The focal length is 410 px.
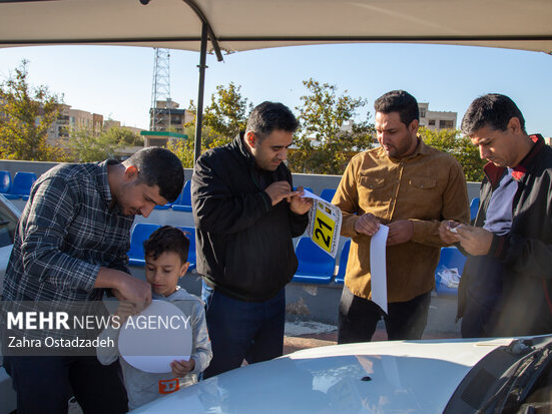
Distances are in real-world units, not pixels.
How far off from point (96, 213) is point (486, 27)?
3.82 meters

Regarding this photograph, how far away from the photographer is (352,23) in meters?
3.94

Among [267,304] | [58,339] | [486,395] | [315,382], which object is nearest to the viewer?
[486,395]

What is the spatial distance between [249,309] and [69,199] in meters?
1.05

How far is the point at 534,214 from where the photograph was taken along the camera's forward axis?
80.8 inches

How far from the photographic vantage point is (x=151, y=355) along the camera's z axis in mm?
1931

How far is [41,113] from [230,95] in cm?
1177

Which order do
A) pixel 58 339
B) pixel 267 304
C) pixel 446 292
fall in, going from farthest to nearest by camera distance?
pixel 446 292, pixel 267 304, pixel 58 339

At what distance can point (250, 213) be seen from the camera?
6.94ft

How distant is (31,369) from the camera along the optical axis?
1795 millimetres

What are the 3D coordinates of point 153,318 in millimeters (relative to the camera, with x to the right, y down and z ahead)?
(-561, 511, 1914)

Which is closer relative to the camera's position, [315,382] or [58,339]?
[315,382]

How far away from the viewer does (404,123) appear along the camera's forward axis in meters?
2.45

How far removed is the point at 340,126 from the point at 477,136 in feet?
41.8

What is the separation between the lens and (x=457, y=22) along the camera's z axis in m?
3.77

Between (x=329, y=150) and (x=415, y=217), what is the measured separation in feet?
39.5

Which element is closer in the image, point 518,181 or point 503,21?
point 518,181

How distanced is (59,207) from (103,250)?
33cm

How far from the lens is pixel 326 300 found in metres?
4.74

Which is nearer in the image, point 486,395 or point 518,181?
point 486,395

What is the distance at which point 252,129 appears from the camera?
2.22m

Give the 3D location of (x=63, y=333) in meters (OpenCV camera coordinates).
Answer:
(-0.94, 0.56, 1.85)

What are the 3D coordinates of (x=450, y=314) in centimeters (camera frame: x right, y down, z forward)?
(189, 116, 445)
